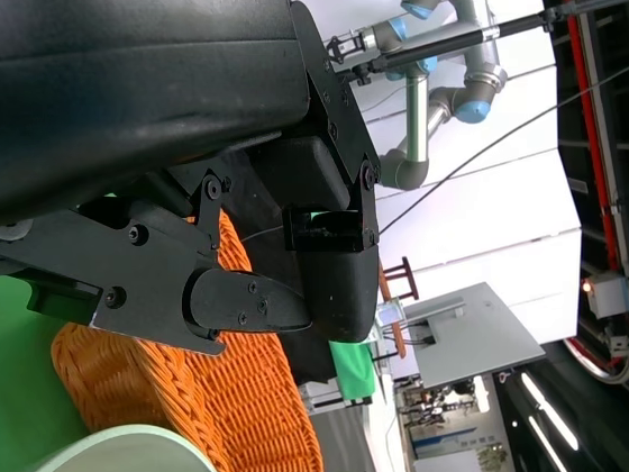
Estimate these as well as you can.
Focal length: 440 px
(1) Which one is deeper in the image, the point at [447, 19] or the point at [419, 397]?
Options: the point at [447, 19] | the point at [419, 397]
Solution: the point at [419, 397]
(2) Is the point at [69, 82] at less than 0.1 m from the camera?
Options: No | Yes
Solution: Yes
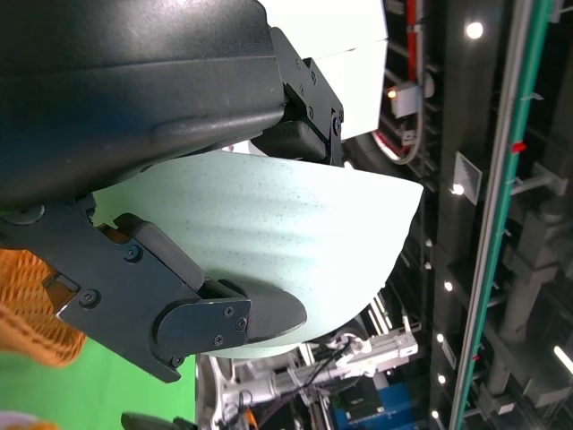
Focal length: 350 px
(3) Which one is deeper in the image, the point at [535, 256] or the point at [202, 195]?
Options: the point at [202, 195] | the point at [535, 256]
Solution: the point at [535, 256]
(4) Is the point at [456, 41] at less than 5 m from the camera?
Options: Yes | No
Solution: Yes
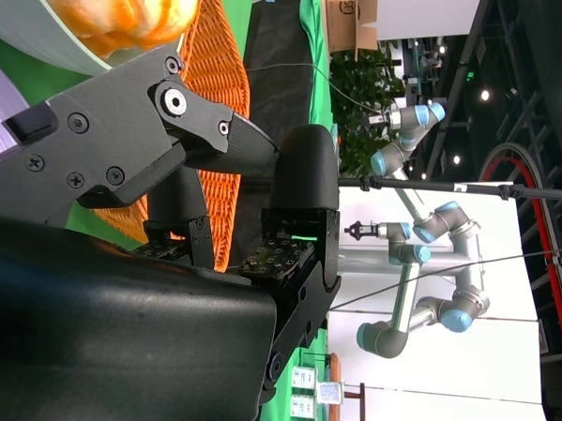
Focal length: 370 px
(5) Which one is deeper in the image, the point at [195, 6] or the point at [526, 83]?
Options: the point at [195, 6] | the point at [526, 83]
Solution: the point at [526, 83]
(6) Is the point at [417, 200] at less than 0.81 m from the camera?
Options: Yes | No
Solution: No
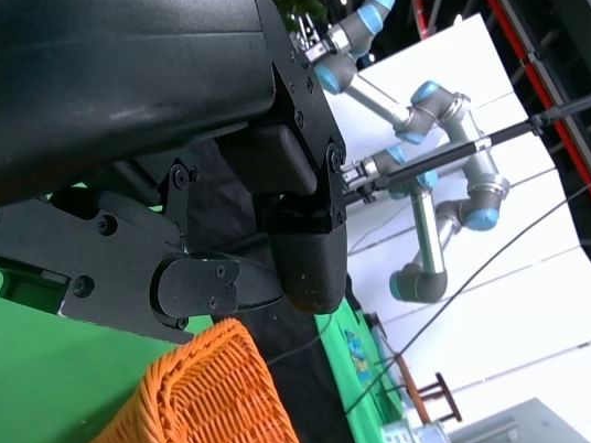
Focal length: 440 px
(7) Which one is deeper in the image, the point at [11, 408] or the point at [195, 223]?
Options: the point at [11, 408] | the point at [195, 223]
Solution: the point at [195, 223]
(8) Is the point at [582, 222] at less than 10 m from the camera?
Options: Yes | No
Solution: Yes
